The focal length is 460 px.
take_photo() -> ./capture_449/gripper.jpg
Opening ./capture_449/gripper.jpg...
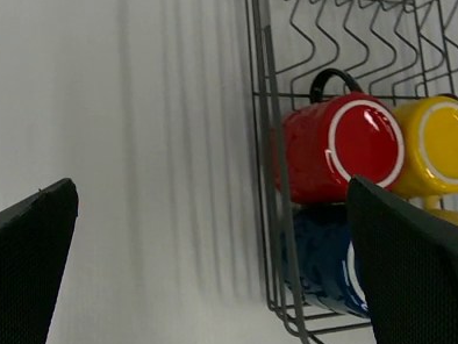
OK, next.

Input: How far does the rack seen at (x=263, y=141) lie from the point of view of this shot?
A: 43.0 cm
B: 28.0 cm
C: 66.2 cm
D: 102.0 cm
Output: A
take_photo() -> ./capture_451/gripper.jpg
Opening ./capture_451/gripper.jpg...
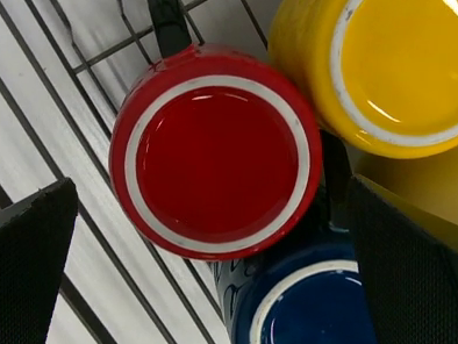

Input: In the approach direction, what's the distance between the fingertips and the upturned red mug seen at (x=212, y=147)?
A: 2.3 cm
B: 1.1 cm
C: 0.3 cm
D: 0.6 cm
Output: A
